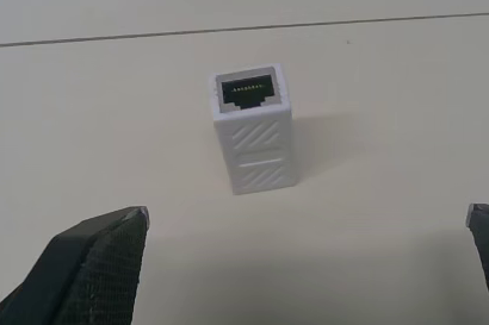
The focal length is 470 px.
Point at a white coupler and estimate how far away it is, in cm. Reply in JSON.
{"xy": [251, 129], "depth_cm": 12.4}
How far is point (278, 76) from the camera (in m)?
0.13
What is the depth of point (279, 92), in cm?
12.5
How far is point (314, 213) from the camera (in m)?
0.14
